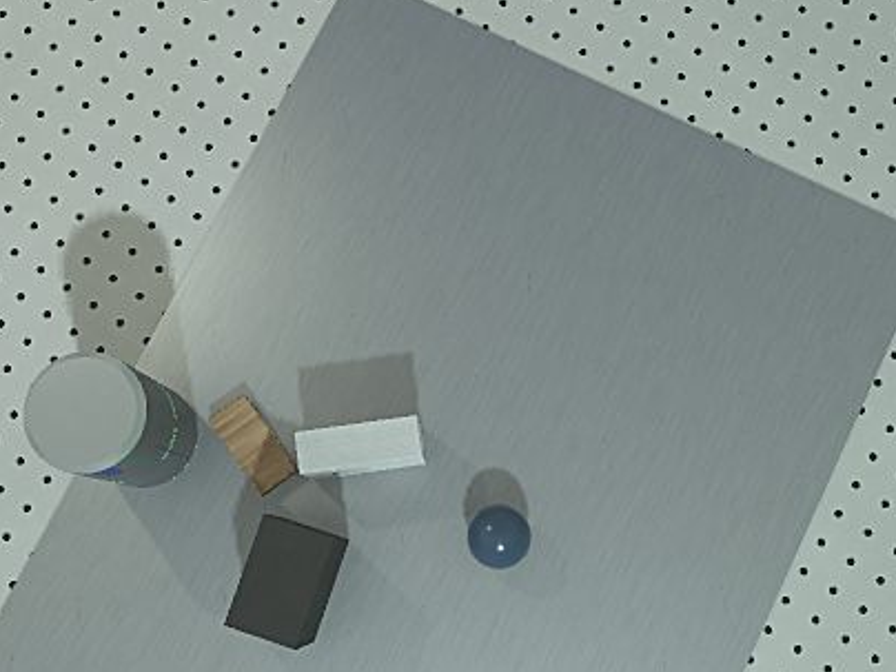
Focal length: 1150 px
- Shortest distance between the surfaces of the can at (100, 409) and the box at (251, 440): 0.008 m
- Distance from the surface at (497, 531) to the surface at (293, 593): 0.125 m
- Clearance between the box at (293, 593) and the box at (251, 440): 0.019 m
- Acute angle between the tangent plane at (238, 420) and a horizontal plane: 0°
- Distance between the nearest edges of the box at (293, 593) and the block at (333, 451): 0.028 m
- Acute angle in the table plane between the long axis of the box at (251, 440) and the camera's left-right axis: 54°
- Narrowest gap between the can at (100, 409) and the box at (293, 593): 0.070 m
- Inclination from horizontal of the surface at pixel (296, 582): 0°
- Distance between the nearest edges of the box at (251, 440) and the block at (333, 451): 0.007 m
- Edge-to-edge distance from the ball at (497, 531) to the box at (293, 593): 0.073 m
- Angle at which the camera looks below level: 79°
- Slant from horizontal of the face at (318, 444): 0°
